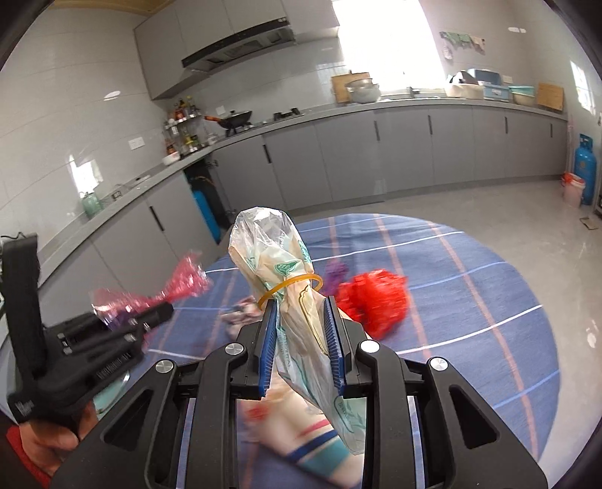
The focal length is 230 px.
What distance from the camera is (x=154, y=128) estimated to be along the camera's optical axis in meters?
1.627

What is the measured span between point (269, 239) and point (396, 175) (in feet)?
5.651

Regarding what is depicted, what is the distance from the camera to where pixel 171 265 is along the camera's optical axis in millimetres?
1105

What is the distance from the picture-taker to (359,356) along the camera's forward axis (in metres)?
0.073

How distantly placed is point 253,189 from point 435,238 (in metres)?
1.614

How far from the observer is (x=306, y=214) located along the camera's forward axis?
73.35 inches

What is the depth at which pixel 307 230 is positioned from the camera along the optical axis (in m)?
0.452

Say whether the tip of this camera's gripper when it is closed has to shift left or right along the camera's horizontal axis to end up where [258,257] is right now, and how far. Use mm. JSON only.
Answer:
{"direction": "left", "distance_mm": 24}

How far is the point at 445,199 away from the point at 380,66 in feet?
4.315

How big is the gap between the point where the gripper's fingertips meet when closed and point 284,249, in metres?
0.038

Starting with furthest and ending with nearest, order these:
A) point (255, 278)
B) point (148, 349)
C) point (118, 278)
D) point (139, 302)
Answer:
point (118, 278) > point (148, 349) > point (139, 302) > point (255, 278)

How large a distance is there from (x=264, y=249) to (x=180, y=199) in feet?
4.321

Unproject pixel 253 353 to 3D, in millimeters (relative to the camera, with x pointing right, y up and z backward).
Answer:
(-16, -39, -77)

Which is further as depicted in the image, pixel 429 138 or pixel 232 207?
pixel 232 207

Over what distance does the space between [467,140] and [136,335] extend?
2.073m

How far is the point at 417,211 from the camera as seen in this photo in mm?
1506

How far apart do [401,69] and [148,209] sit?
228.4 cm

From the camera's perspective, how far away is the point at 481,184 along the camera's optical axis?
149.6cm

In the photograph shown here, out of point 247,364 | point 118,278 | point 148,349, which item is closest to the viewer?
point 247,364

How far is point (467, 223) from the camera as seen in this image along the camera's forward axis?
1238mm

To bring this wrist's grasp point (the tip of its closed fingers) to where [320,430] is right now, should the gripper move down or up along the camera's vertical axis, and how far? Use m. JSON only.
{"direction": "down", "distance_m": 0.091}

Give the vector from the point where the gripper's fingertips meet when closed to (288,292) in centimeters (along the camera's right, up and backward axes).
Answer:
(-0.6, 1.4, 1.3)

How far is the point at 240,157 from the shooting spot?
1624mm

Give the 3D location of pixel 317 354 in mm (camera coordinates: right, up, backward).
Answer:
(9, -49, -99)

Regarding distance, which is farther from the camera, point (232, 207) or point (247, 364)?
point (232, 207)

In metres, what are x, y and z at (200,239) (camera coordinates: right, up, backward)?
(-0.622, 0.052, -1.401)

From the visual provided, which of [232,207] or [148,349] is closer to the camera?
[148,349]
